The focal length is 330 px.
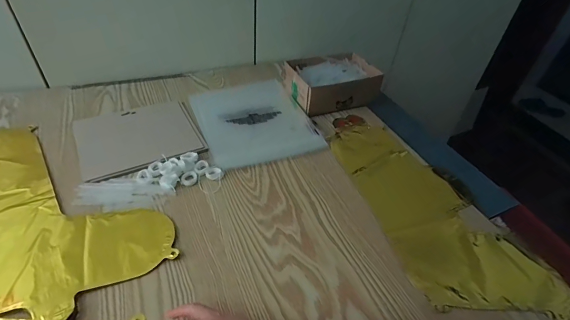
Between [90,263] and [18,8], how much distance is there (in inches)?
20.18

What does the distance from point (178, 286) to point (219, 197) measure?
151 millimetres

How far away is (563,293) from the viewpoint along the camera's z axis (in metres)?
0.45

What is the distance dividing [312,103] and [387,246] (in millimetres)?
336

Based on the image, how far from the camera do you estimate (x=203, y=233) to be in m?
0.47

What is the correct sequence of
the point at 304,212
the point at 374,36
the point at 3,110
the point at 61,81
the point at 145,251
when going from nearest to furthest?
1. the point at 145,251
2. the point at 304,212
3. the point at 3,110
4. the point at 61,81
5. the point at 374,36

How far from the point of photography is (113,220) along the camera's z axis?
18.67 inches

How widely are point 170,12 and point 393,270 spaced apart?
2.409 feet

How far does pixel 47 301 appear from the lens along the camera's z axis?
0.38 m

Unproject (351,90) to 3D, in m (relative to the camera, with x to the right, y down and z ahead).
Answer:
(0.143, -0.149, 0.710)

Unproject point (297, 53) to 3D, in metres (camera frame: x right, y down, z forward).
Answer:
(0.047, -0.404, 1.257)

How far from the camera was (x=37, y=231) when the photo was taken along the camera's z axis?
1.470 ft

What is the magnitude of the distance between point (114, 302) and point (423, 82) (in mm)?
870

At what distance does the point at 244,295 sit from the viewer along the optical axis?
41.0cm

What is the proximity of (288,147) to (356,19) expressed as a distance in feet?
2.18

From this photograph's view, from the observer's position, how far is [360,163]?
1.977 ft

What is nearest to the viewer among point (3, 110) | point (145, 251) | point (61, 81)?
point (145, 251)

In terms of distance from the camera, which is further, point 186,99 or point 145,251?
point 186,99

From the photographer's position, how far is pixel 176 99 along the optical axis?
712 mm

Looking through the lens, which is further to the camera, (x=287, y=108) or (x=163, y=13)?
(x=163, y=13)

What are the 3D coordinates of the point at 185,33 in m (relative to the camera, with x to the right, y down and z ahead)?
(-0.246, -0.311, 0.816)

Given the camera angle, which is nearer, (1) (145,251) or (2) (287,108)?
(1) (145,251)

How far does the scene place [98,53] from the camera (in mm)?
735
